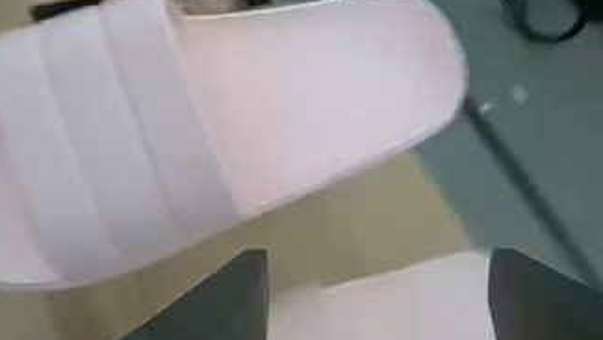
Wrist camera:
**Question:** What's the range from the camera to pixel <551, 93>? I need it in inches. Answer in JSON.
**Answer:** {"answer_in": 76.1}

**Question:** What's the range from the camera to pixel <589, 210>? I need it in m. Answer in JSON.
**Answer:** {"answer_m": 1.720}

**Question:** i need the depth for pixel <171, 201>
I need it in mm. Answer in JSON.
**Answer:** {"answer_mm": 224}

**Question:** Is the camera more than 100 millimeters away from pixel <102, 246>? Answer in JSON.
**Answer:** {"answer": true}

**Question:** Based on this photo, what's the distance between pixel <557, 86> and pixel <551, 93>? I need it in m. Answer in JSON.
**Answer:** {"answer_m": 0.049}

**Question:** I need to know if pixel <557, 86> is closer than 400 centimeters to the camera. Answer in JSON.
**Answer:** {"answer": true}

